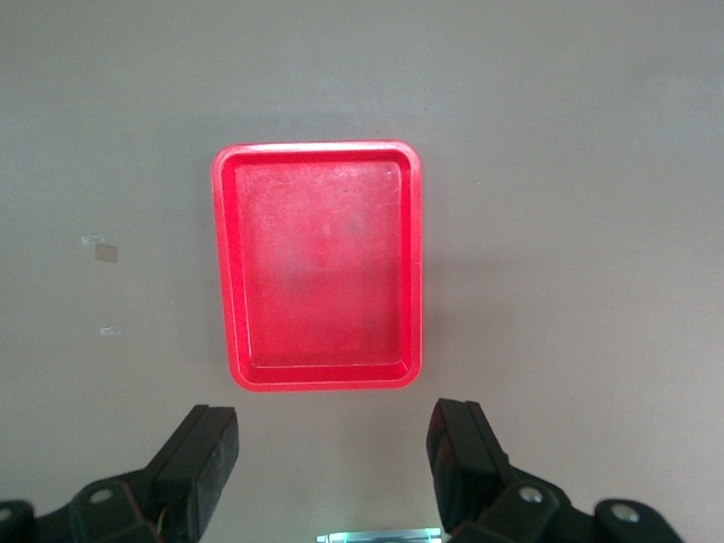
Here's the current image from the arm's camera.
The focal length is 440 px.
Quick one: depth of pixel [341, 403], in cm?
64.4 centimetres
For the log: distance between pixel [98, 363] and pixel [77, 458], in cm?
16.3 centimetres
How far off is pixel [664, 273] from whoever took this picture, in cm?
60.4 centimetres
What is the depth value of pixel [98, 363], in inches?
24.8 inches
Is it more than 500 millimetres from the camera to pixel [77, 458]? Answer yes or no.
yes
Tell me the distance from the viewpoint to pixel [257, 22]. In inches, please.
21.2 inches
